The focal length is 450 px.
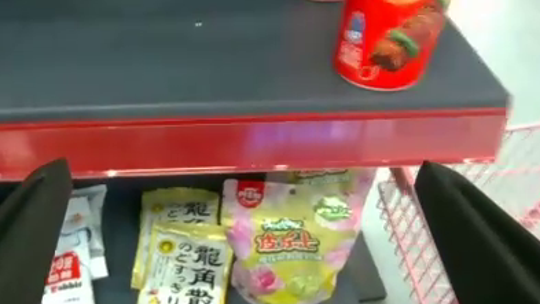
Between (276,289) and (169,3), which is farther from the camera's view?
(276,289)

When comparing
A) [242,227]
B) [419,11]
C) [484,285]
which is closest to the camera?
[484,285]

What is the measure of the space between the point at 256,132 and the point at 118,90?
0.343ft

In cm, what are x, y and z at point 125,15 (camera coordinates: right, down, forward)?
(-13.0, -12.2, 39.7)

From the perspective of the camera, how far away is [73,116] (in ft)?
0.97

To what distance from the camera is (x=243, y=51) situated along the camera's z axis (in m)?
0.36

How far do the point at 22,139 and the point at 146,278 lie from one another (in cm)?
41.0

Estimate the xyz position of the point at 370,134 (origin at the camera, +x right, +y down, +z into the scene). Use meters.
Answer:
(0.070, -0.012, 0.334)

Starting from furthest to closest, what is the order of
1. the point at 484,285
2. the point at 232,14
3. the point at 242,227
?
the point at 242,227 > the point at 232,14 > the point at 484,285

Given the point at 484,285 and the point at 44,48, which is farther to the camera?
the point at 44,48

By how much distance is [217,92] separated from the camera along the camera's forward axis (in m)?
0.32

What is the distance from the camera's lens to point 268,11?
0.42 meters

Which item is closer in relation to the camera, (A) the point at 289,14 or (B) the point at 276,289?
(A) the point at 289,14

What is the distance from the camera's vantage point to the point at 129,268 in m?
0.67

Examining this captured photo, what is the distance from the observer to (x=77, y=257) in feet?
2.14

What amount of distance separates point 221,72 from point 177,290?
41.3cm

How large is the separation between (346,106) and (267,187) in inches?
10.78

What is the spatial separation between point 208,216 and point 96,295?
0.707ft

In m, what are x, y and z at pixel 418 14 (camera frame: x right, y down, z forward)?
(0.090, -0.084, 0.299)

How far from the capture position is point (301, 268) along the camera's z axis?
61.6 centimetres

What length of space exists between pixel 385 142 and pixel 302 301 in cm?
39.8

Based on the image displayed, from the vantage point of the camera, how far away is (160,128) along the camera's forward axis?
303mm

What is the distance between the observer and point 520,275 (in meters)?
0.09
